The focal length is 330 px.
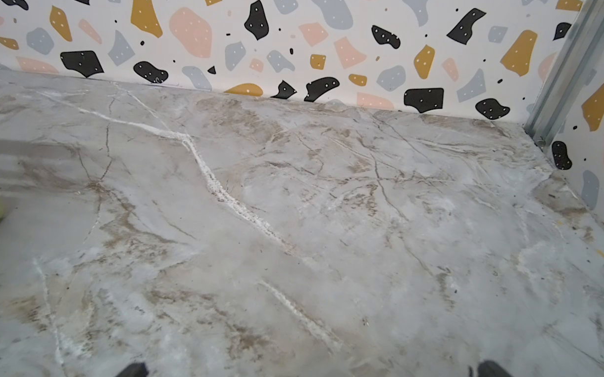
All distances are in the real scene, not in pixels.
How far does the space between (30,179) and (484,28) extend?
20.27 inches

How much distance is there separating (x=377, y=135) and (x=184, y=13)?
29.3 cm

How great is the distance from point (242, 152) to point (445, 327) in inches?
9.35

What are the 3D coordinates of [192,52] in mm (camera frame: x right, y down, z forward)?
(-152, -178, 471)

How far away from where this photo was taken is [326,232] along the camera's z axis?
0.271 metres

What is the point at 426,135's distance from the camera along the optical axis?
1.306 feet

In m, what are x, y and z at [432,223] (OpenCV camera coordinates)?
(0.114, 0.028, 0.286)

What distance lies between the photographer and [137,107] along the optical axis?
1.344 feet

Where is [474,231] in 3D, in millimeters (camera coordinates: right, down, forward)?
(148, 35, 281)

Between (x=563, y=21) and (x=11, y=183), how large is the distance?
2.012ft

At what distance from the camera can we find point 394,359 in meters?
0.196

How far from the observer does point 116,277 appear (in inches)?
9.06

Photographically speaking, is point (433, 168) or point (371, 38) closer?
point (433, 168)

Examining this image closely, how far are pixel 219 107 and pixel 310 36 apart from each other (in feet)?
0.493

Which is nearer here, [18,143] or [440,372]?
[440,372]

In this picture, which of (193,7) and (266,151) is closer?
(266,151)

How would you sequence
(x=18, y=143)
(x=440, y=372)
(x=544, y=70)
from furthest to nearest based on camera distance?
(x=544, y=70), (x=18, y=143), (x=440, y=372)

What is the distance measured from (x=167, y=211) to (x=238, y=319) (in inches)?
4.56

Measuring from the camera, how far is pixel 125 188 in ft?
0.979

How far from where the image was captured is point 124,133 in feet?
1.192

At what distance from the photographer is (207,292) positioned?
22.5 centimetres

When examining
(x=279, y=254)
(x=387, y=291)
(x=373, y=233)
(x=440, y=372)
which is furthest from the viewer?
(x=373, y=233)

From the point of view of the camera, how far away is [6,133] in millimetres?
353
